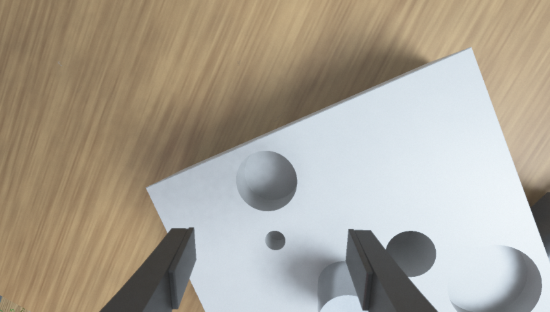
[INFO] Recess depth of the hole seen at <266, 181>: 2.5 centimetres
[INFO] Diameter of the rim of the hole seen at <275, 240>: 1.3 centimetres
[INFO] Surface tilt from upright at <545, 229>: 0°
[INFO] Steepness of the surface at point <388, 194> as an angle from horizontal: 0°
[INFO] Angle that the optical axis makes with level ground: 79°
